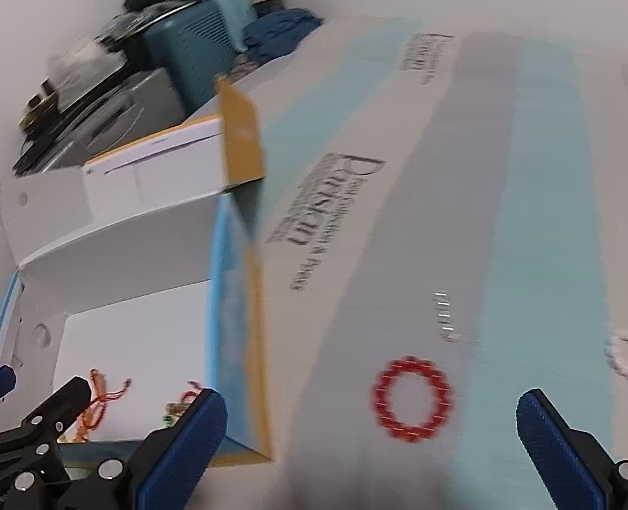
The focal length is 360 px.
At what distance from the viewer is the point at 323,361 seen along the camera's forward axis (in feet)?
1.103

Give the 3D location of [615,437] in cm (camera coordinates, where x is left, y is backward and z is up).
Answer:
(-26.6, -20.8, -16.0)

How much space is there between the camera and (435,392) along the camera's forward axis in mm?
290

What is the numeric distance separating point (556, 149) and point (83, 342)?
30.82 inches

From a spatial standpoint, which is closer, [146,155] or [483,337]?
[483,337]

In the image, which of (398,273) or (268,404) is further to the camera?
(398,273)

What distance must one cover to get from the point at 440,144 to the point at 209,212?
0.380 m

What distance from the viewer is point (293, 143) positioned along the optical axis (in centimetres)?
62.2

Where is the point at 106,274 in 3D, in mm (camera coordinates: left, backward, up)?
(269, -409, -17)

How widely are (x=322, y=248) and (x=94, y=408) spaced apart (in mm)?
344

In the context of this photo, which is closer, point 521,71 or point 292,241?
point 292,241

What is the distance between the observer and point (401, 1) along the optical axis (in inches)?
34.83

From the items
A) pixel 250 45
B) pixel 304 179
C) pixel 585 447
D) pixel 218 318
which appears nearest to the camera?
pixel 585 447

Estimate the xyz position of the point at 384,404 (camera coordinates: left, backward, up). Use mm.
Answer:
(-59, -294, -131)

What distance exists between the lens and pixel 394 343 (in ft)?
1.089

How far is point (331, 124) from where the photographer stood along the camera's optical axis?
642mm

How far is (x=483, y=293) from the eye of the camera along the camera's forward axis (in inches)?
13.62

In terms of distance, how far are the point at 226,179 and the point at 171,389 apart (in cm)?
22.4

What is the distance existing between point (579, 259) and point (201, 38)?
1.022 m

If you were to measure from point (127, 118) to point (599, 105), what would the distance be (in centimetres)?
107.6

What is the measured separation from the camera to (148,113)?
807 mm

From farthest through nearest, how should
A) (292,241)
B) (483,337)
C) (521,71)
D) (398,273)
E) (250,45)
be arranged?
1. (250,45)
2. (521,71)
3. (292,241)
4. (398,273)
5. (483,337)

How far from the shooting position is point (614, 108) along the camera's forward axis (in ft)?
1.763
